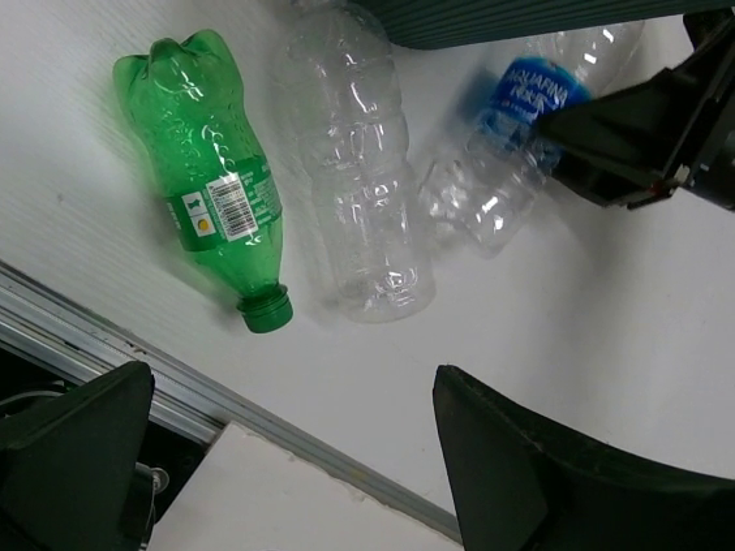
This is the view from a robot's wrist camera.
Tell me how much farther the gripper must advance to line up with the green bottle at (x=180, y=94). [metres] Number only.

0.15

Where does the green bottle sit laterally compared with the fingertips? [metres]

left: 0.06

